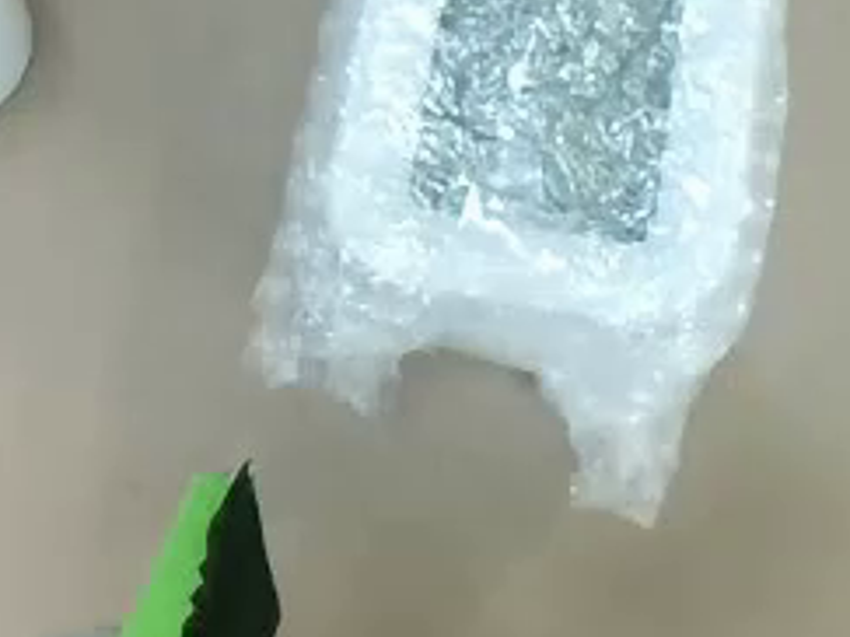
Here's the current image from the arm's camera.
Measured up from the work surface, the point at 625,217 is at 5.1 cm.
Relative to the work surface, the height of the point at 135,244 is 0.0 cm.
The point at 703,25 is 5.1 cm above the work surface.
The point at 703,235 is 5.1 cm above the work surface.
